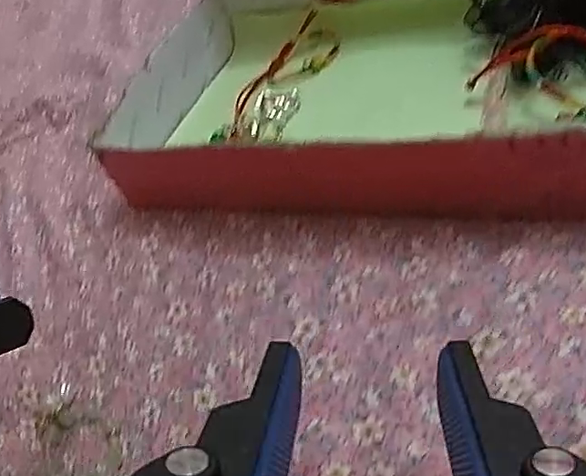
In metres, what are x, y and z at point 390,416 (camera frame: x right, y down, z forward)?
(0.031, 0.059, 0.175)

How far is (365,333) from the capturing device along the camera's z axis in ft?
0.659

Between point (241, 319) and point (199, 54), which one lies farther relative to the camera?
point (199, 54)

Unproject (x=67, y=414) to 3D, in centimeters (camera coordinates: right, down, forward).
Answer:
(-10.6, 8.2, 23.8)

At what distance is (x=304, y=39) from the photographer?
35.3 cm

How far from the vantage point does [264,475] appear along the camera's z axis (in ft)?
0.262

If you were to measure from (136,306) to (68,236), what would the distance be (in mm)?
85

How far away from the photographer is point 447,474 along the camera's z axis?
0.155 m

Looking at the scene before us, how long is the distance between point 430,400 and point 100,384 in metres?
0.151

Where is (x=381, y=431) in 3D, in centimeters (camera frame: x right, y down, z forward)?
(2.8, 6.3, 17.3)

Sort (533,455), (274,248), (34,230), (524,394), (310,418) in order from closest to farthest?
(533,455)
(524,394)
(310,418)
(274,248)
(34,230)

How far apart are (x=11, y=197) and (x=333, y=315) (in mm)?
278

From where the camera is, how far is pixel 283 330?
0.711 feet

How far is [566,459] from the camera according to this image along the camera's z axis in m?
0.073

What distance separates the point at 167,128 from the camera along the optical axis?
0.336 meters

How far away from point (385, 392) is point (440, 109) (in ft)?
0.491

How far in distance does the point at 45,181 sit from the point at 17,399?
0.560ft

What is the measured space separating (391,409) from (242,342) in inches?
2.78

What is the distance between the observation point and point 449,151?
0.191 m

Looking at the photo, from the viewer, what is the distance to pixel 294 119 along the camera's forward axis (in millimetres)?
305

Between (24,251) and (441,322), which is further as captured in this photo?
(24,251)

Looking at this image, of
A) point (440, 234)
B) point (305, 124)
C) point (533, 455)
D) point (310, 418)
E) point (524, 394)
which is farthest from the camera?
point (305, 124)

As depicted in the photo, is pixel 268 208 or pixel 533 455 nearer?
pixel 533 455
